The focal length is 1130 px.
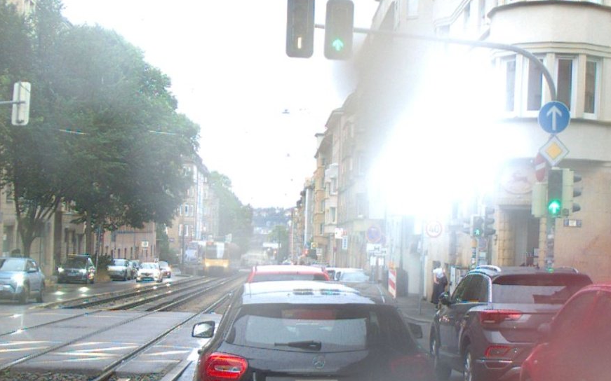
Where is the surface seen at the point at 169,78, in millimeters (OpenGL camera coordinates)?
(-9476, 7472, -79720)

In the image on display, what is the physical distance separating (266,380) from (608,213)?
2760 cm

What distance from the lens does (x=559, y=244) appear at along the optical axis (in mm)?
33266

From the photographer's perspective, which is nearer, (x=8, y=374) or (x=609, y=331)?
(x=609, y=331)

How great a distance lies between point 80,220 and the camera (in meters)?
79.5

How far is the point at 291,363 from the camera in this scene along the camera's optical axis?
729cm

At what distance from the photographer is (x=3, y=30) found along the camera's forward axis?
55.4m

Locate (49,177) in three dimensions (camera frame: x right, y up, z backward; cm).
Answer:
(-1225, 59, -5437)

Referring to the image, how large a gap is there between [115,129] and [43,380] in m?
39.7

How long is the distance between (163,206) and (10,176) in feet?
75.3

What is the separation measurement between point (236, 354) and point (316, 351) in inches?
20.8

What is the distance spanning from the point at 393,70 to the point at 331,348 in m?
53.6

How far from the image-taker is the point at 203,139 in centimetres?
7927

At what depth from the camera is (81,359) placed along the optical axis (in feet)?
55.8

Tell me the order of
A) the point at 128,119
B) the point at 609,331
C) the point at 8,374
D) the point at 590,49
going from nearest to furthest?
1. the point at 609,331
2. the point at 8,374
3. the point at 590,49
4. the point at 128,119

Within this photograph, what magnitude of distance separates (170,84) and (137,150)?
21.0 metres

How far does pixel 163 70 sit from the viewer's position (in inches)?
3138

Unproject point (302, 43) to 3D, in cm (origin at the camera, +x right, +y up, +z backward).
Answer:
(-5, 256, -2093)

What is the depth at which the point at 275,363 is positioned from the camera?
726 cm

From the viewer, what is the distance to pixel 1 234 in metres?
66.1

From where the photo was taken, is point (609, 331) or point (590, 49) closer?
point (609, 331)

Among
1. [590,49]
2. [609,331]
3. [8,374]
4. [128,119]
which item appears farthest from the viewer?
[128,119]
